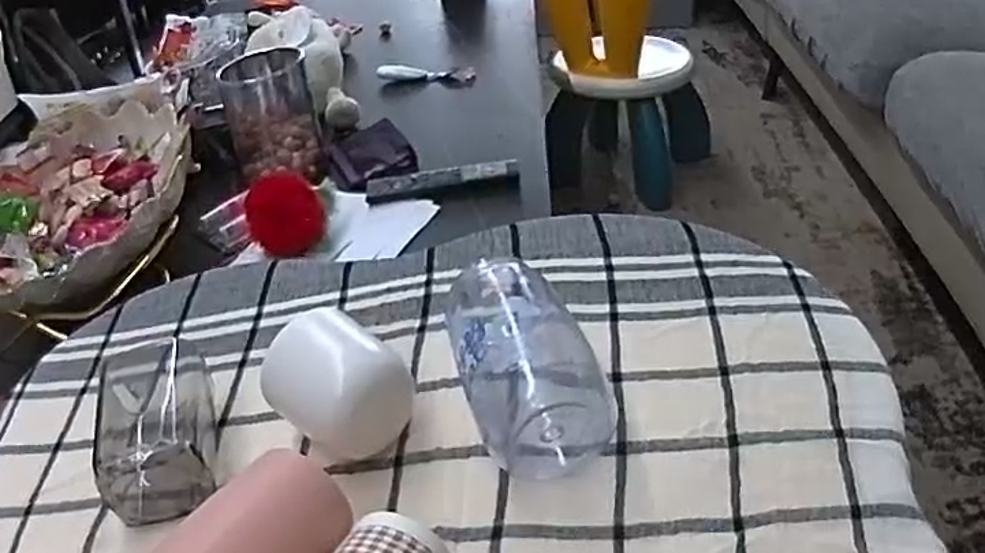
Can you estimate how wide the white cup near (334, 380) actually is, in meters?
0.085 meters
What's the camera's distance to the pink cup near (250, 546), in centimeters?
34.7 centimeters
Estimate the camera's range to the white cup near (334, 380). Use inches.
16.9 inches
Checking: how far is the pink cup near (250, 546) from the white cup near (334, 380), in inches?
4.3 inches
